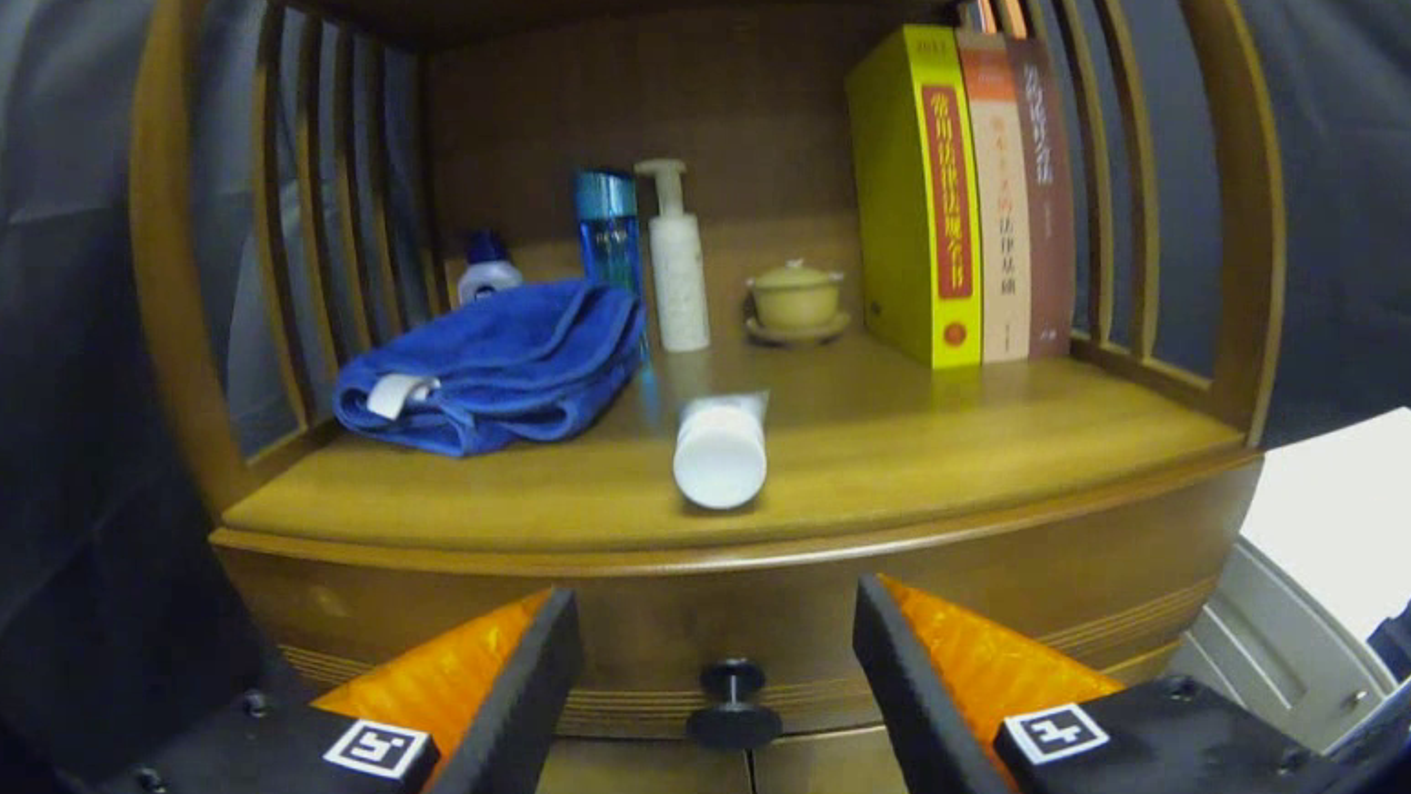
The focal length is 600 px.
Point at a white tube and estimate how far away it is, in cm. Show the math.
Pixel: (721, 449)
Edges: (673, 454), (765, 451)
Span in pixels = sqrt((765 - 673)^2 + (454 - 451)^2) = 92 px
True span ≈ 3.7 cm
Depth = focal length * true span / span in pixels = 600 * 3.7 / 92 = 24.1 cm
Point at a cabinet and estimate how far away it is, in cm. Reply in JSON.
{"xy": [1172, 557], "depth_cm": 22.7}
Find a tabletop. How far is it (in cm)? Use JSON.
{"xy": [990, 442], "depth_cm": 28.2}
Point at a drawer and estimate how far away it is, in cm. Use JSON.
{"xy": [736, 632], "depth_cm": 23.3}
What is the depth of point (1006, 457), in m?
0.263
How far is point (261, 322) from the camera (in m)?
0.324
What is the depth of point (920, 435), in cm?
30.2
